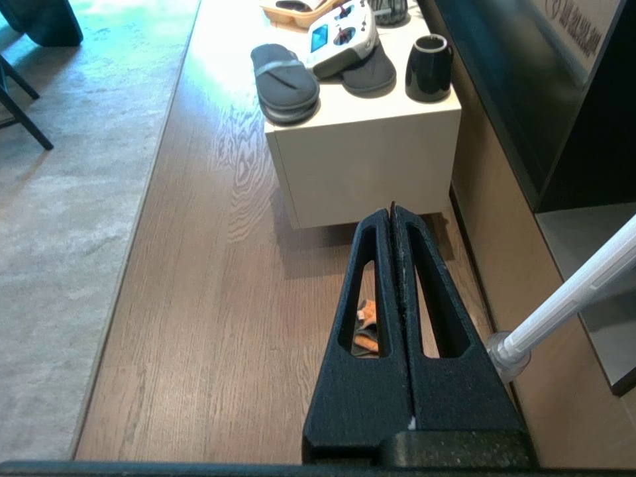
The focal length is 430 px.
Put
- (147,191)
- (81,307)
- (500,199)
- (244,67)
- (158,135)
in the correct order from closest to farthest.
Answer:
(500,199) → (81,307) → (147,191) → (158,135) → (244,67)

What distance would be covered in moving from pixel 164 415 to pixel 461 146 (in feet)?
2.960

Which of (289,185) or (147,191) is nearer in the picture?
(289,185)

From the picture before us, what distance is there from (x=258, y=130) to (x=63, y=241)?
26.74 inches

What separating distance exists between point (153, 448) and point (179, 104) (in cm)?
118.2

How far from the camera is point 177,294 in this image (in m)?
1.096

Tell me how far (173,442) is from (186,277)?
39.9cm

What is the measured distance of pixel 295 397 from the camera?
896 mm

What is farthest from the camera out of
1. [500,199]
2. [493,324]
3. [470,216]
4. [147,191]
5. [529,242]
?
[147,191]

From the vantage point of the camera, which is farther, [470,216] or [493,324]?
[470,216]

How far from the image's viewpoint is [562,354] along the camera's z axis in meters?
0.591

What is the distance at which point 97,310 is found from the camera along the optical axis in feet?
3.595

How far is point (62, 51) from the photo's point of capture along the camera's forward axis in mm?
1953

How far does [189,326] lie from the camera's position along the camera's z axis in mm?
1037

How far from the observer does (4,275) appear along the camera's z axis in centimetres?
120.3

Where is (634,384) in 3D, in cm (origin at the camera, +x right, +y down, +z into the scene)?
(34.9, 16.2, 43.3)

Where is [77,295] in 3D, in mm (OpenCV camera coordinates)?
(-615, 147, 1130)

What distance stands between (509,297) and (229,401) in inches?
24.24

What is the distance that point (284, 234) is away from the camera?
1.174 meters

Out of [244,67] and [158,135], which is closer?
[158,135]

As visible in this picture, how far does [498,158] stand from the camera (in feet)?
2.523

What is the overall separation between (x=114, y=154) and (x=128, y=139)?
3.13 inches

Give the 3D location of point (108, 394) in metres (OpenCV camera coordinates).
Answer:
(-0.462, 0.344, 0.964)
